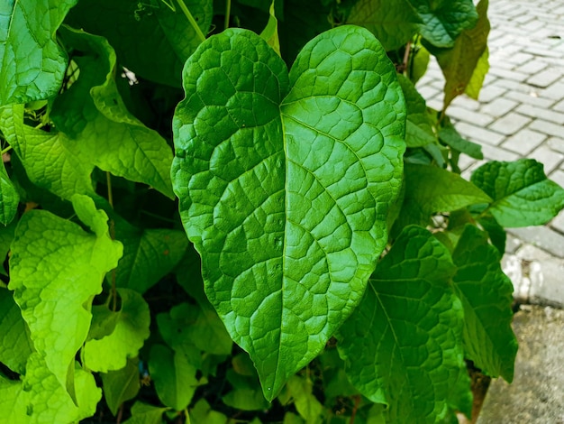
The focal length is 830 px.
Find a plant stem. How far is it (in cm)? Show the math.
Pixel: (113, 237)
Endpoints: (109, 172), (114, 311)
Size in the image = √((114 - 109)² + (311 - 172)²) = 139 px
Real size ≈ 6.5 cm
Depth = focal length × real size / size in the image = 830 × 6.5 / 139 = 38.8 cm
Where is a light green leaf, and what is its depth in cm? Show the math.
Pixel: (288, 185)
Endpoints: (275, 396), (310, 41)
Size in the image = √((310 - 275)² + (396 - 41)²) = 357 px
Real size ≈ 12.9 cm
Depth = focal length × real size / size in the image = 830 × 12.9 / 357 = 30.0 cm
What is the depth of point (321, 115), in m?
0.319
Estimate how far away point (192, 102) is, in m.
0.299
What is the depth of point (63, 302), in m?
0.332
